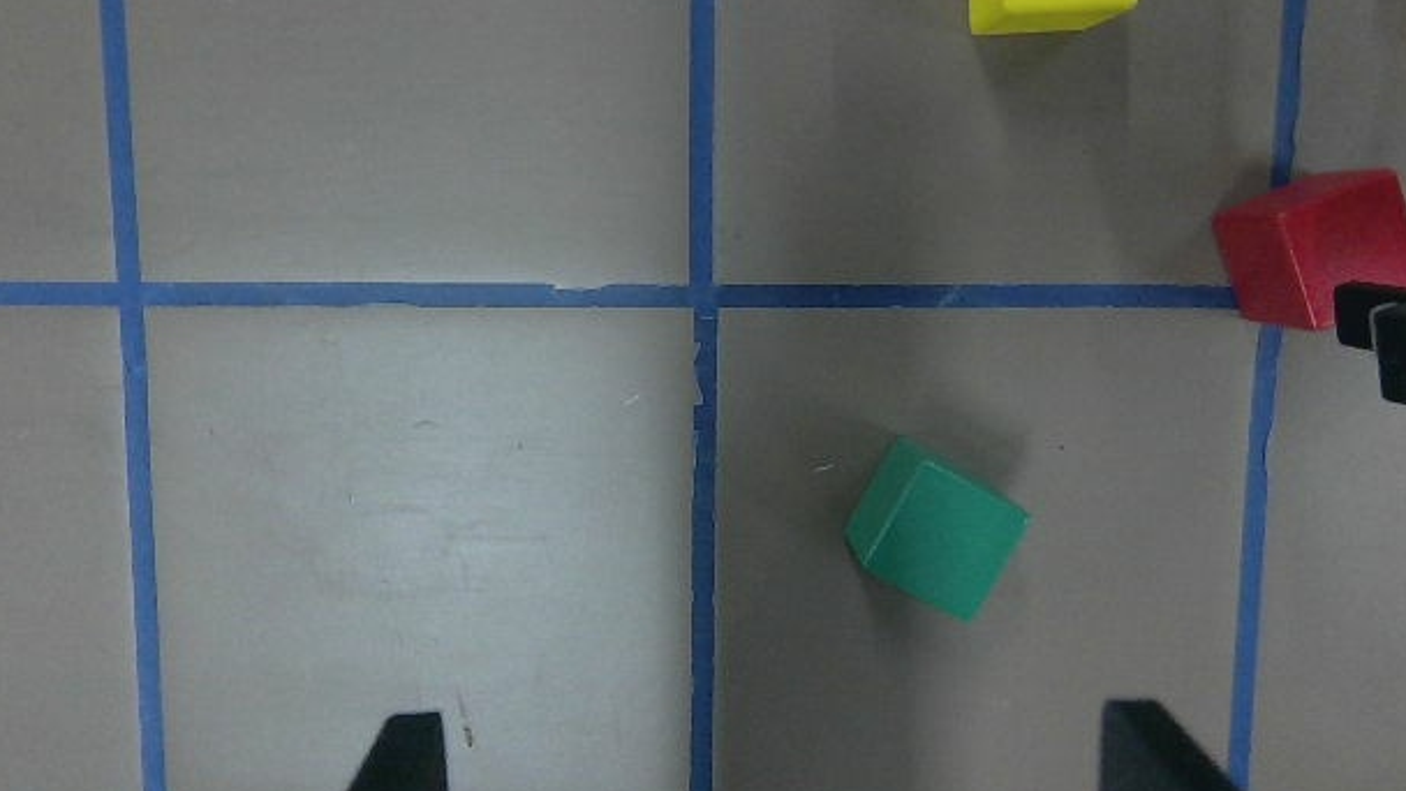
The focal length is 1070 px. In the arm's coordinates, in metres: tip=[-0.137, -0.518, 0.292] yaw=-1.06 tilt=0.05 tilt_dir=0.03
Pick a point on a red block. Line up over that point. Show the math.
Red block: pixel (1330, 227)
Going straight down, the gripper lands at: (700, 433)
Offset right in the picture ≈ 0.235 m
Offset up in the picture ≈ 0.080 m
Picture right, in the arm's axes = (cos(yaw), sin(yaw)) = (cos(-1.06), sin(-1.06)) = (0.489, -0.872)
Picture up, in the arm's axes = (-sin(yaw), cos(yaw)) = (0.872, 0.489)
Move = offset right * picture right + offset up * picture up = 0.235 * (0.489, -0.872) + 0.080 * (0.872, 0.489) = (0.185, -0.166) m
Goal = tip + move = (-0.137, -0.518) + (0.185, -0.166) = (0.048, -0.684) m
Length of the move = sqrt(0.185^2 + (-0.166)^2) = 0.249 m
Already lined up (within 0.02 m)? 0.249 >= 0.02, so no
